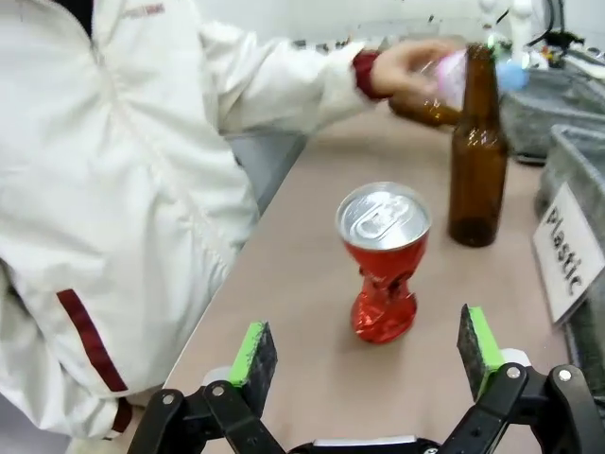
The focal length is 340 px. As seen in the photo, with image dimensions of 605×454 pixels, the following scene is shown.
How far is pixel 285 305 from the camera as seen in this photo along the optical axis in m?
0.30

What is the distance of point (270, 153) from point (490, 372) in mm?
2326

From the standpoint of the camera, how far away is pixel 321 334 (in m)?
0.27

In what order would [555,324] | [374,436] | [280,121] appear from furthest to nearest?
[280,121], [555,324], [374,436]

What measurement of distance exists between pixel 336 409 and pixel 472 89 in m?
0.26

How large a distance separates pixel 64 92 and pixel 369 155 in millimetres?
409

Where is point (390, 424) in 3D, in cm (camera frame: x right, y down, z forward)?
(5.8, 12.7, 19.8)

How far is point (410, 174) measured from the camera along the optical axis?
439mm

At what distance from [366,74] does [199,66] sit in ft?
0.67

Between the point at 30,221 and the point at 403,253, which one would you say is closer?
the point at 403,253

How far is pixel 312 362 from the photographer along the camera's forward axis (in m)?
0.25

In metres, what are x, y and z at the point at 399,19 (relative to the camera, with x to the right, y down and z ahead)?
(0.811, -1.779, 2.413)

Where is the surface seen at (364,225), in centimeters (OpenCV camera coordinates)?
(3.3, -0.3, 18.3)

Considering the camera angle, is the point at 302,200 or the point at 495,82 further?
the point at 302,200

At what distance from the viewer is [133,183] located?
291 millimetres

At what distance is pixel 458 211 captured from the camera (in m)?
0.30

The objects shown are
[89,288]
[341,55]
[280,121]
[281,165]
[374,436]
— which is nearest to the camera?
[374,436]

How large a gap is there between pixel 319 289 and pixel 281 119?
26.5 centimetres

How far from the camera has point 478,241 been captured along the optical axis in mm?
304

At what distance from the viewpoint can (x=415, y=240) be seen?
17.0 centimetres

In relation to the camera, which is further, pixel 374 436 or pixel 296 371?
pixel 296 371

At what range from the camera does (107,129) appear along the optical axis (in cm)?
27.7

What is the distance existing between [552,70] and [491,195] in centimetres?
51.5
